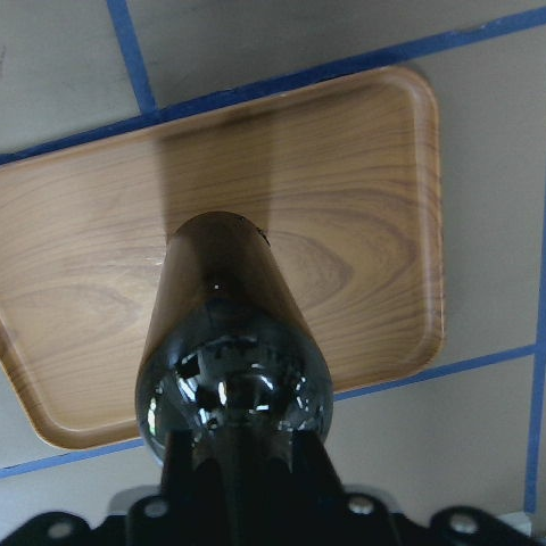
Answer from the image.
How far would the fingers have to move in a straight line to touch the tray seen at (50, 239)? In centimeters, please. Roughly is fine. Leave out the unit.
22
